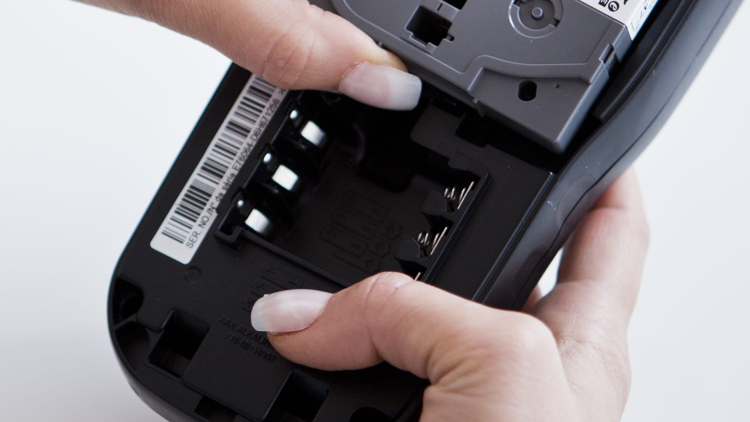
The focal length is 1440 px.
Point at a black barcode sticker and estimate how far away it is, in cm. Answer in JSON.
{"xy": [217, 171], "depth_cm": 31.4}
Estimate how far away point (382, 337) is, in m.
0.282
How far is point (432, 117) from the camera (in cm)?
31.3
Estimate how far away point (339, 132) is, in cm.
32.2
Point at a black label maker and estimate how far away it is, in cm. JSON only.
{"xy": [505, 48], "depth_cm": 30.6}
